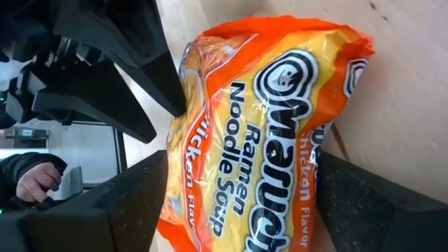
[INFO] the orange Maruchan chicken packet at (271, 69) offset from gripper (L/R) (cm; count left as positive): -1
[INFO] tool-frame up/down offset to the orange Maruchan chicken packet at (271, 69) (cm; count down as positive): -4
